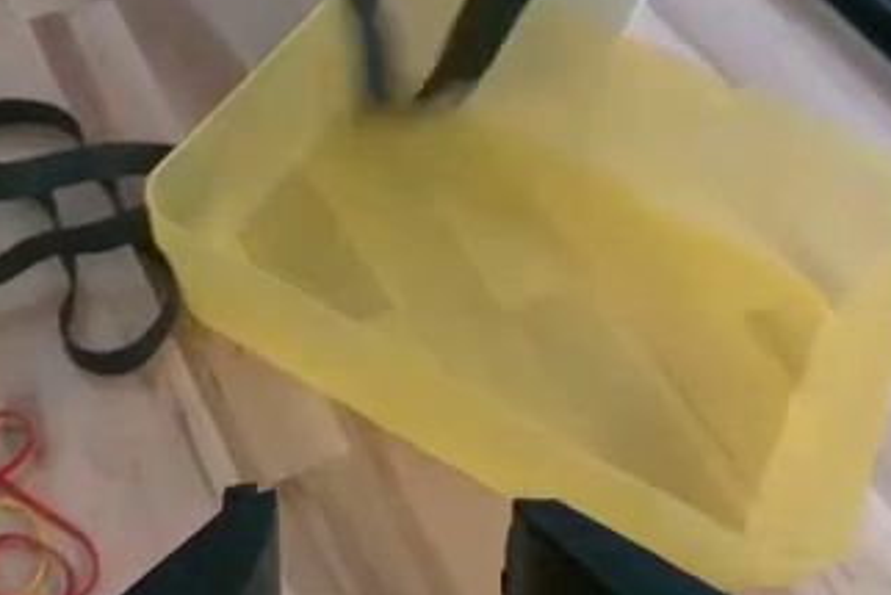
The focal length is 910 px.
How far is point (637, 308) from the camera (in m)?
0.387
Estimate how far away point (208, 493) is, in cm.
33.3
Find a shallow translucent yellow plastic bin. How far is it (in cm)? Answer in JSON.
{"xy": [588, 269], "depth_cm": 39.6}
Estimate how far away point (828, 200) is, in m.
0.381
